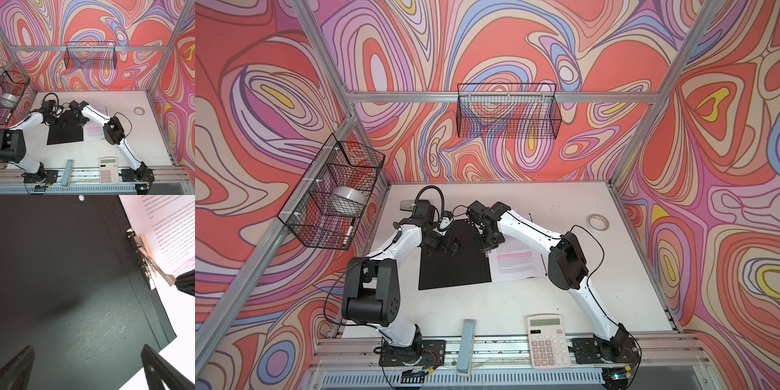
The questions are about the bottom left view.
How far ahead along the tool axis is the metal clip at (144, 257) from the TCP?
0.119 m
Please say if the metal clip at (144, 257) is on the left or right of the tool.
right
